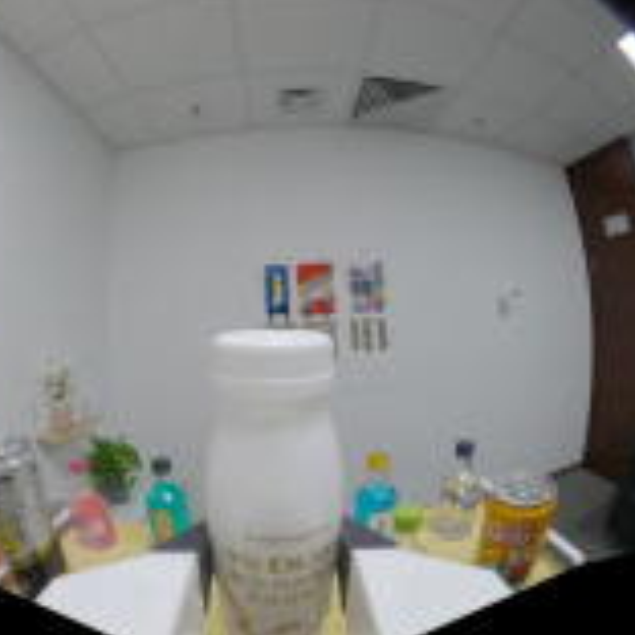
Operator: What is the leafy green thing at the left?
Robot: A potted plant
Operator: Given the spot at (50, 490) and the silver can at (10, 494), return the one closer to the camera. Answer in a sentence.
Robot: The silver can at (10, 494) is nearer the lens.
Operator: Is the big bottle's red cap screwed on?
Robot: The big bottle's cap is on, but it is white, not red.
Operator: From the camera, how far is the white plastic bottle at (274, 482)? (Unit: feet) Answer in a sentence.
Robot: It's roughly 0.3ft from the lens.
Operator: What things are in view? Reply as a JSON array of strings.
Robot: ["white bottle", "pink bottle", "green bottle", "blue bottle with yellow cap", "clear bottle with dark cap", "orange can", "silver can", "potted green plant", "white flowers on a shelf", "wall posters", "ceiling vents", "brown door"]
